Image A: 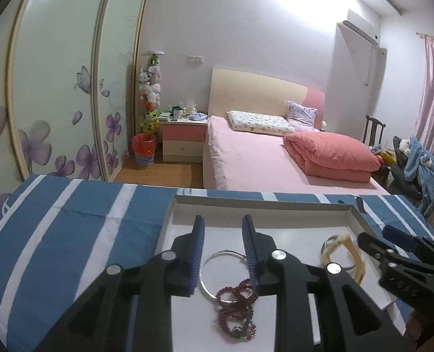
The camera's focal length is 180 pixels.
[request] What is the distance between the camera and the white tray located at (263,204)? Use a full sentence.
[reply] Seen from the camera, the white tray located at (263,204) lies at a depth of 0.27 metres.
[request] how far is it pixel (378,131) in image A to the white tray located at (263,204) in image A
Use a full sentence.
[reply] Measured in 3D, the distance from pixel (378,131) in image A to the white tray located at (263,204) in image A is 2.87 metres.
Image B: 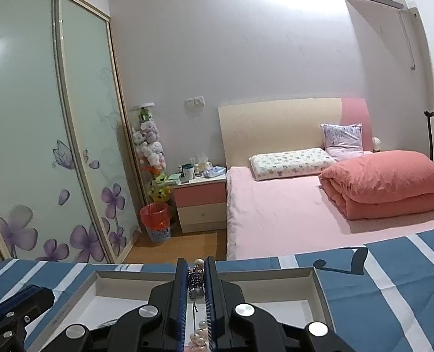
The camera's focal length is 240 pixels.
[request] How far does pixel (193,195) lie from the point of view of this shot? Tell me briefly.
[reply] The depth of pixel (193,195) is 1.95 metres.
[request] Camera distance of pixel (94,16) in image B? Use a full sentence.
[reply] The distance between the camera and pixel (94,16) in image B comes out to 1.63 metres.
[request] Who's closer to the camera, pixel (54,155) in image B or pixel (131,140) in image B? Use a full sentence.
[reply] Comparing pixel (54,155) in image B and pixel (131,140) in image B, the smaller distance from the camera belongs to pixel (54,155) in image B.
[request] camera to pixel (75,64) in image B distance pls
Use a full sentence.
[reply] The picture puts pixel (75,64) in image B at a depth of 1.38 metres.
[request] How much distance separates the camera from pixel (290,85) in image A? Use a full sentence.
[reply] The camera is separated from pixel (290,85) in image A by 1.87 metres.
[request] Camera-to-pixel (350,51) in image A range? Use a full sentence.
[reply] The distance between the lens and pixel (350,51) in image A is 1.63 metres.
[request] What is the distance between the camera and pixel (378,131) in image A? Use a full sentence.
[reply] Relative to the camera, pixel (378,131) in image A sits at a depth of 1.85 metres.
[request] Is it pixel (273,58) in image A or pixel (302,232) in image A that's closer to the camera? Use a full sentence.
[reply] From the camera's viewpoint, the closer of pixel (273,58) in image A and pixel (302,232) in image A is pixel (302,232) in image A.
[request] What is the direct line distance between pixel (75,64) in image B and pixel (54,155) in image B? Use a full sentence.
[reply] distance from pixel (75,64) in image B to pixel (54,155) in image B is roughly 0.75 metres
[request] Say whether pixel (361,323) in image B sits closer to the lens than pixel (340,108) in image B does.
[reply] Yes
